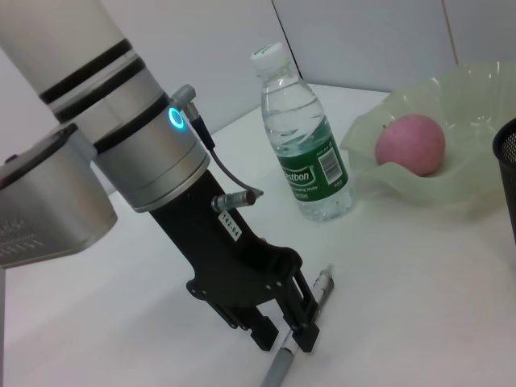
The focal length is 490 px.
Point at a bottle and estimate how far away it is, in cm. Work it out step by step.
Location: (298, 129)
Opposite edges: (266, 47), (332, 218)
Span in the image = sqrt((332 - 266)^2 + (218 - 47)^2) = 183 px
Real span: about 18.1 cm
Distance = focal length * real span / span in the image = 490 * 18.1 / 183 = 48.5 cm
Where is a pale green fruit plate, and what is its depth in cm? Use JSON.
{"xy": [470, 101], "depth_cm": 53.0}
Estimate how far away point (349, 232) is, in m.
0.473
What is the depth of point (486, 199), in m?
0.433
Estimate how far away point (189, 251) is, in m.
0.320
